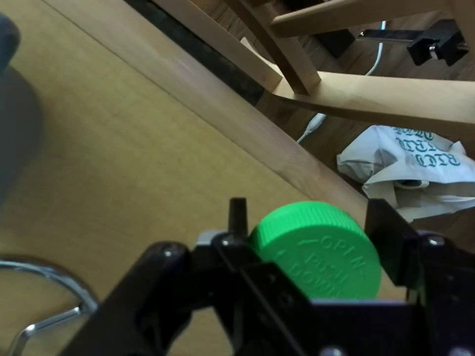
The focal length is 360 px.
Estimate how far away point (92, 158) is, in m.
0.238
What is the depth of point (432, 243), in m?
0.121
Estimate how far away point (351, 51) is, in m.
1.105
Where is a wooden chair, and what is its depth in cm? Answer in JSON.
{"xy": [390, 94], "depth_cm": 34.4}
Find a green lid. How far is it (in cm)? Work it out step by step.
Pixel: (319, 257)
Endpoints: (273, 211), (376, 295)
Size in the image = sqrt((376 - 273)^2 + (295 - 211)^2) = 133 px
True size: about 5.8 cm
Depth = focal length * true size / size in the image = 360 * 5.8 / 133 = 15.7 cm
